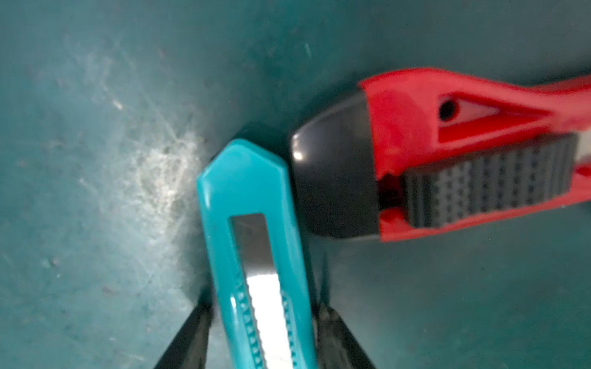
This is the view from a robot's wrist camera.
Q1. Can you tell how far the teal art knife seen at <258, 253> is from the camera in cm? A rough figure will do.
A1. It's about 7 centimetres away.

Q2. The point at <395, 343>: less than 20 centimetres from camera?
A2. yes

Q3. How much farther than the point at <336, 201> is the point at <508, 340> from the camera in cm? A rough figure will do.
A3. My estimate is 4 centimetres.

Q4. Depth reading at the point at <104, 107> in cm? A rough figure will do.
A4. Roughly 6 centimetres.

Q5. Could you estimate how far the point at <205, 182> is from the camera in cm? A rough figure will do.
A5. The camera is 7 centimetres from the point at <205, 182>.

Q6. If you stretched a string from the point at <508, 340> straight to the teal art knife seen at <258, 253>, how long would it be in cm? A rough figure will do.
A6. Approximately 10 centimetres.

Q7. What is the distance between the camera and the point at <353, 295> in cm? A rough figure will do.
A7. Roughly 10 centimetres from the viewpoint.

